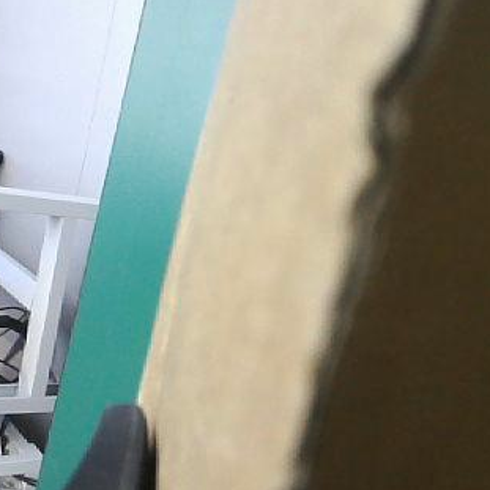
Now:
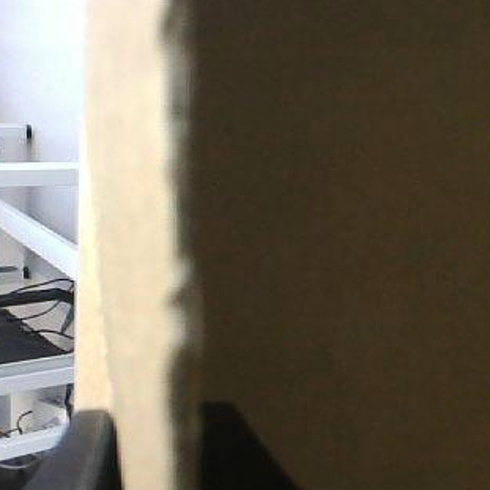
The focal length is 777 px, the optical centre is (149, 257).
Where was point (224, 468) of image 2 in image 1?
on the gripper
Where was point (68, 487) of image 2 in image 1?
on the gripper
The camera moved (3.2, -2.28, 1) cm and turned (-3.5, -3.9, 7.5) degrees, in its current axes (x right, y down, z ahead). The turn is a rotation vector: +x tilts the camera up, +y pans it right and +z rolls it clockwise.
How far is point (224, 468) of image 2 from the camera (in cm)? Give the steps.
In image 1: it moves with the camera, so can't triangulate
Depth by eye ≈ 9.5 cm
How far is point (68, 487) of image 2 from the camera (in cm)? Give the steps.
In image 1: it moves with the camera, so can't triangulate
Depth by eye ≈ 9.1 cm
